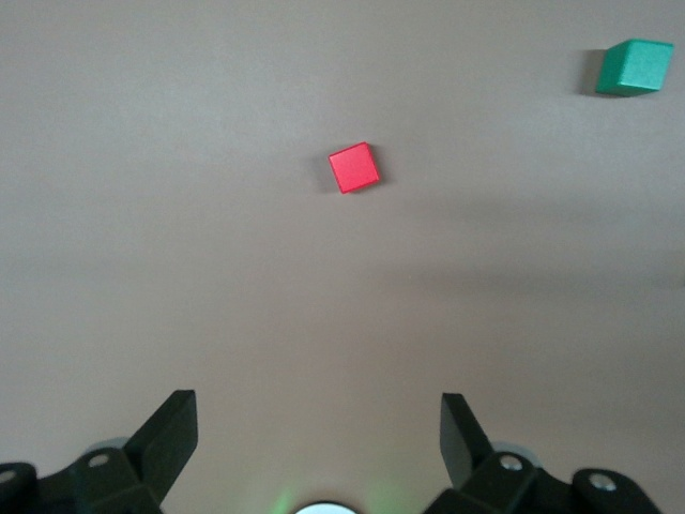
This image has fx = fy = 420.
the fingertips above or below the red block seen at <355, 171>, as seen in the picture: Below
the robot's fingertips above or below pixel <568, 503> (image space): Above
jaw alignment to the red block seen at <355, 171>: Right by 2.2cm; up by 14.0cm
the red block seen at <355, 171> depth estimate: 49.8cm
